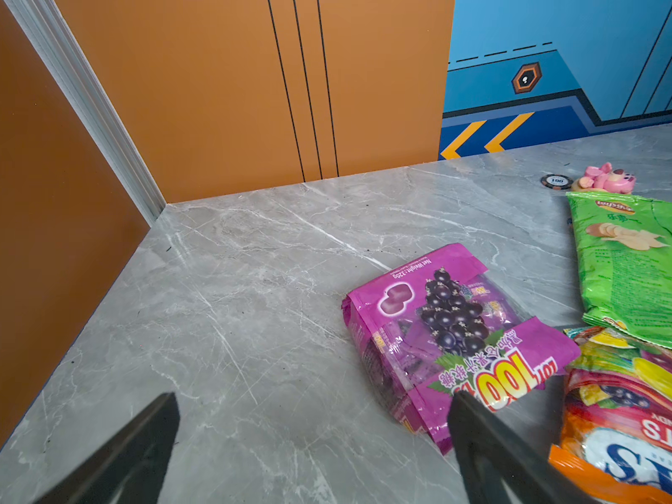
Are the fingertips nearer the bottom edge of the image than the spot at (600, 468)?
No.

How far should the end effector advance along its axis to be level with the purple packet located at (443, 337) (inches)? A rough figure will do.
4in.

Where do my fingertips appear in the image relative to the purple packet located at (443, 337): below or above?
Below.

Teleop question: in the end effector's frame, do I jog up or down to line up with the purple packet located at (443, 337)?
Down.

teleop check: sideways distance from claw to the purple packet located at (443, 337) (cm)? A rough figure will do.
Right: 11cm.

